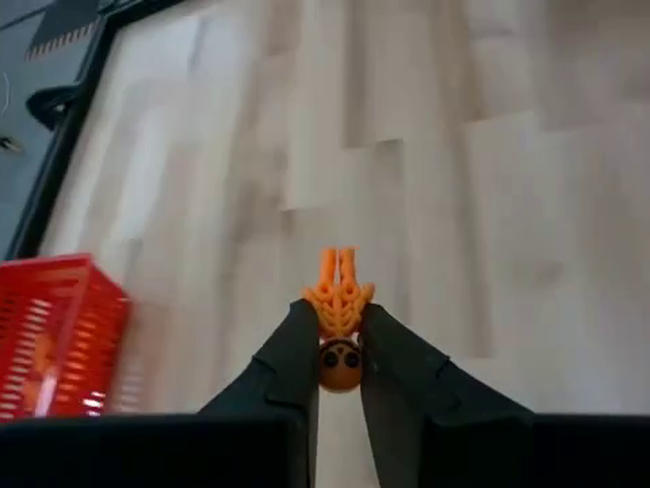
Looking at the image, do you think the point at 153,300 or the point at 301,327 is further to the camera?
the point at 153,300

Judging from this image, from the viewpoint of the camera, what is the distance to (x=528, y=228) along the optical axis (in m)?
0.25

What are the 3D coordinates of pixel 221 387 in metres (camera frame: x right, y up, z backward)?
(-0.067, -0.092, -0.279)

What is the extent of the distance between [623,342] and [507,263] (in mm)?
64

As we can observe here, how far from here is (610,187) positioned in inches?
9.68

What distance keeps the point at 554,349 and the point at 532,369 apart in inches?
0.58

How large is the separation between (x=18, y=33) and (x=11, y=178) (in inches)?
59.58

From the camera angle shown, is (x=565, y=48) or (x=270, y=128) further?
(x=270, y=128)

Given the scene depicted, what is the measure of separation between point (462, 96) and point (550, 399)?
19.9 cm

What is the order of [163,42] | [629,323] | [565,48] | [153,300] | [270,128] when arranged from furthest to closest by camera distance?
[163,42] > [270,128] > [153,300] > [565,48] > [629,323]

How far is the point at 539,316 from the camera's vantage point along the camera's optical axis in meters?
0.23

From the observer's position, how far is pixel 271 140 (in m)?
0.36

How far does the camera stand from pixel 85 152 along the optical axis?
0.46 m

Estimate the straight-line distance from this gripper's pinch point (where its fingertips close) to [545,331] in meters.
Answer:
0.16

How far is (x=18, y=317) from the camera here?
34.1cm

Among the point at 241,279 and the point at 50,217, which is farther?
the point at 50,217

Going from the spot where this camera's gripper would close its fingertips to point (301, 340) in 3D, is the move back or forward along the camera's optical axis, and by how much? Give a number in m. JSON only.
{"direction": "back", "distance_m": 0.027}

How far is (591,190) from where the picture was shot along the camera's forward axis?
0.25m

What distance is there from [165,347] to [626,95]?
33.5cm

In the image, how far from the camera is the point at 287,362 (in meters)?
0.07

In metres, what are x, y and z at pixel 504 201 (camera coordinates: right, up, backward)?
(0.105, 0.025, -0.265)

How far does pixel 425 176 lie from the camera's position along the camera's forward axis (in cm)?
29.1

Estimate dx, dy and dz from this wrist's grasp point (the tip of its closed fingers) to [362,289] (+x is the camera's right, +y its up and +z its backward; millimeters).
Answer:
(5, 9, 5)

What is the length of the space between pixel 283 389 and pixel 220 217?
0.29 metres

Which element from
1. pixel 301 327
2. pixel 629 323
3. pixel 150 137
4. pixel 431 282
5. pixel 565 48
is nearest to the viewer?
pixel 301 327

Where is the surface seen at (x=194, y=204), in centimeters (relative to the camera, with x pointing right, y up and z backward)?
(-10.9, 3.3, -36.1)

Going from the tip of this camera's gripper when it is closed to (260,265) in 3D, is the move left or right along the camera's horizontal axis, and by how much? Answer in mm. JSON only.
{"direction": "left", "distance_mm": 50}
